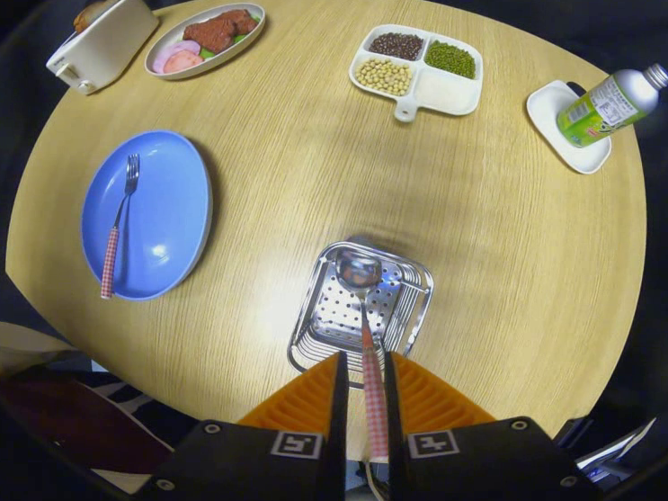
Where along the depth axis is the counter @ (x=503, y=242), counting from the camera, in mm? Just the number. 258
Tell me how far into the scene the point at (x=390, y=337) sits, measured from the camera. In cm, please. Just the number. 25
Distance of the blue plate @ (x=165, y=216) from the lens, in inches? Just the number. 11
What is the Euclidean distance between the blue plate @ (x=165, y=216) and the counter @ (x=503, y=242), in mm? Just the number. 351
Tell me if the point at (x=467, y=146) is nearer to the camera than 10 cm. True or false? false
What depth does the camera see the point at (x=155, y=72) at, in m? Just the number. 0.29
